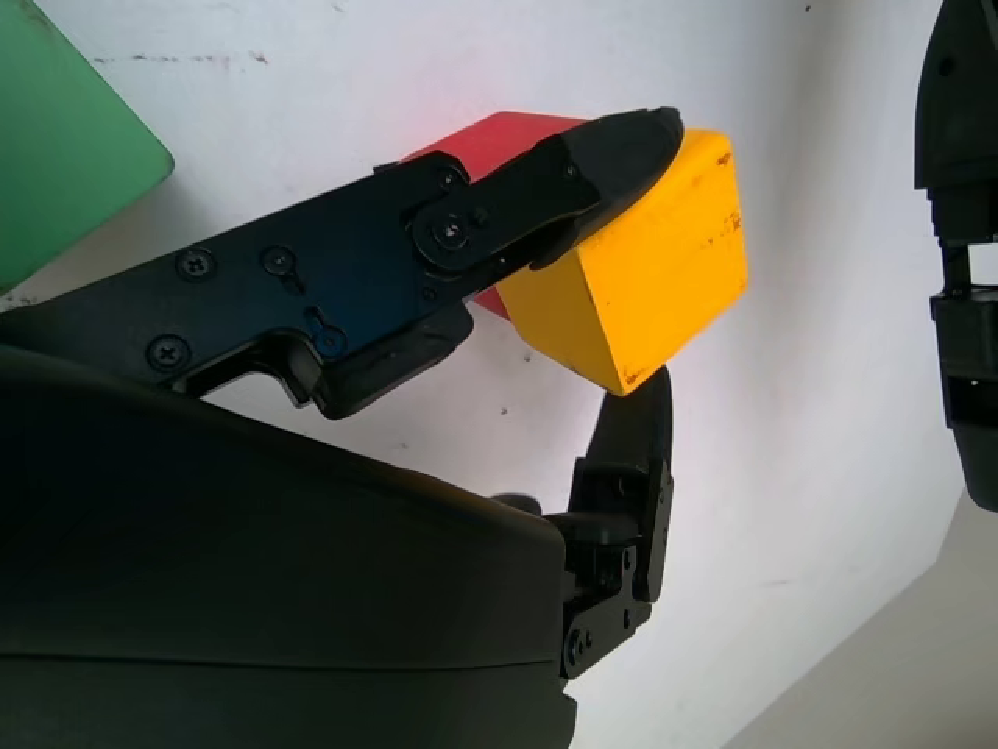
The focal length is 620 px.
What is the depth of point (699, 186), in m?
0.138
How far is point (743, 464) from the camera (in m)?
0.426
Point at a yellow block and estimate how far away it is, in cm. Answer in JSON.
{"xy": [647, 272], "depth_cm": 13.5}
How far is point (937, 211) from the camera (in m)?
0.235
